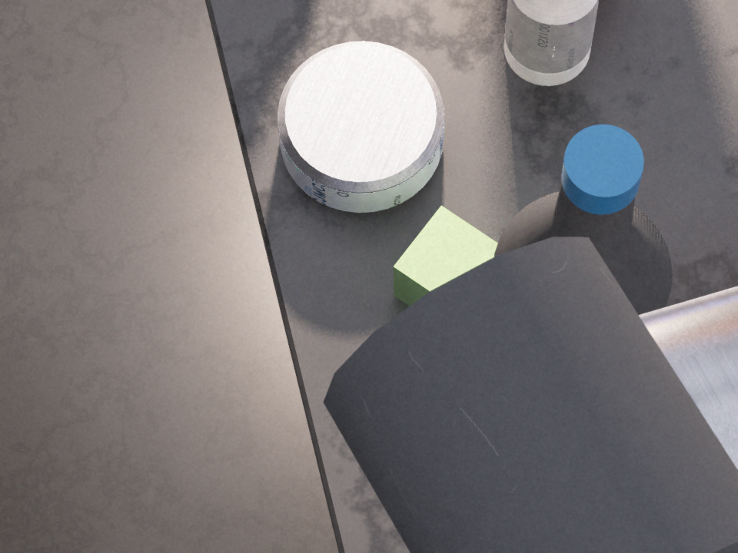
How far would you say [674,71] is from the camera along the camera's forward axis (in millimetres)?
1218

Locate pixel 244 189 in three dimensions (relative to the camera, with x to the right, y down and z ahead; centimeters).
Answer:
(-10.2, -7.2, 190.1)

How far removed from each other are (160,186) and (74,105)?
0.344ft

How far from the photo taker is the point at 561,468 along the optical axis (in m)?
0.66

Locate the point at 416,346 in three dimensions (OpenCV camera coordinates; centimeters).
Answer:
(1.4, 2.1, 68.4)

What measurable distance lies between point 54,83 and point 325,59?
2.601 feet

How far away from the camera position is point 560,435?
668 mm

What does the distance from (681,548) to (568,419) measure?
0.05 metres

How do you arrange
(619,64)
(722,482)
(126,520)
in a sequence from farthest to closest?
(126,520), (619,64), (722,482)

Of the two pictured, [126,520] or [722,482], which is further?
[126,520]

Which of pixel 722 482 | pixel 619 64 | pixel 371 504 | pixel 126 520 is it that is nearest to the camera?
pixel 722 482

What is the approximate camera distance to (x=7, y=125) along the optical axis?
1.93 metres

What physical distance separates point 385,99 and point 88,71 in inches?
31.81

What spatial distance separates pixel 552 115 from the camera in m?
1.21

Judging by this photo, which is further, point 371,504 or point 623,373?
point 371,504

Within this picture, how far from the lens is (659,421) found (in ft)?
2.22

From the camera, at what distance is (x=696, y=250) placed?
1.18 metres

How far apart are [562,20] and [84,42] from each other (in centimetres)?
87.4

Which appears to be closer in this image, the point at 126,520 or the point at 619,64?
the point at 619,64

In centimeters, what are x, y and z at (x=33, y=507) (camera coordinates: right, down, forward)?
(-26.2, 18.0, 180.6)

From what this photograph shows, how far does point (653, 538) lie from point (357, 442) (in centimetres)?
10.2

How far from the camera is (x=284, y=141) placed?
1172 millimetres

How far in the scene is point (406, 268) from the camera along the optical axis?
113.7 centimetres
